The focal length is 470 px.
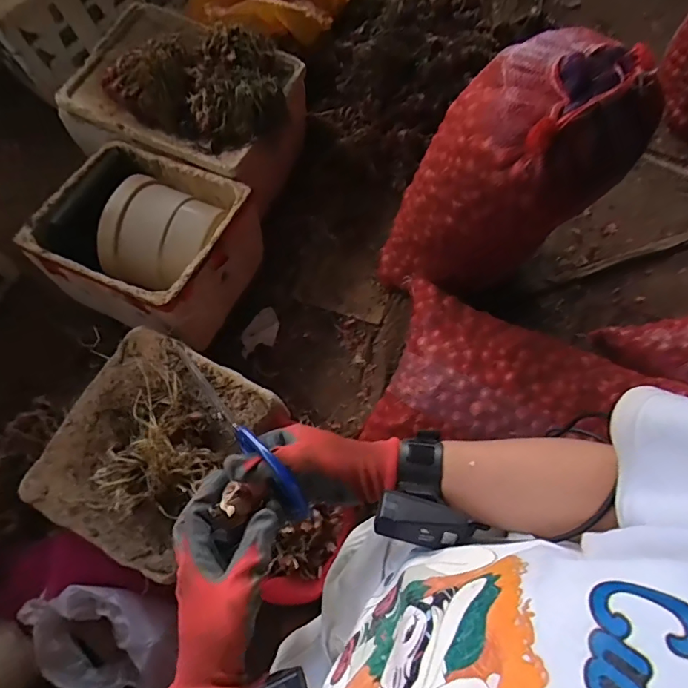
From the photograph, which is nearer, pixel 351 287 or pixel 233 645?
pixel 233 645

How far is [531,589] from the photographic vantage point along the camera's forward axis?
0.762 ft

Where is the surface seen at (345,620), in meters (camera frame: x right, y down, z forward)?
(0.002, 0.250, 0.423)

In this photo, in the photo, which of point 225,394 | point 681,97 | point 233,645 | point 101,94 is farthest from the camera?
point 681,97

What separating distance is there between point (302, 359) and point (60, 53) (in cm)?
133.1

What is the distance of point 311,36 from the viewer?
5.469ft

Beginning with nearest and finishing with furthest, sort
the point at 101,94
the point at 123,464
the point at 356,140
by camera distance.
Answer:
the point at 123,464 < the point at 101,94 < the point at 356,140

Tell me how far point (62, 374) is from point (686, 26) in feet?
8.473

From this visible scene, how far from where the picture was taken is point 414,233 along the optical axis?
4.439 feet

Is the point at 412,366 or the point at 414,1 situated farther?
the point at 414,1

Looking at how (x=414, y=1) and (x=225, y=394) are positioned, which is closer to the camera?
(x=225, y=394)

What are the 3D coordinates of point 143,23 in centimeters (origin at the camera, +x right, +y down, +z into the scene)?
(-62.0, -99.1, 144.2)

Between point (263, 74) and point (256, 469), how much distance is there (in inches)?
48.40

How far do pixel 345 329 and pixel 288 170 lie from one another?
556 millimetres

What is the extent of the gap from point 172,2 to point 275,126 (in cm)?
119.2

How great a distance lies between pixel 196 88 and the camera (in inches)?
50.55

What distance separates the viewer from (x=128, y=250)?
1.233m

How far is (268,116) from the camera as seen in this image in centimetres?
129.9

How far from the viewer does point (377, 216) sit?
5.448ft

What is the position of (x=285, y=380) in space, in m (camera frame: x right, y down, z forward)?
(-0.185, 0.117, 1.486)

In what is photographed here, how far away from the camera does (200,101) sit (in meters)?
1.279

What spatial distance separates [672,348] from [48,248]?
6.180 feet

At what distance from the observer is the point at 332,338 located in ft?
5.020
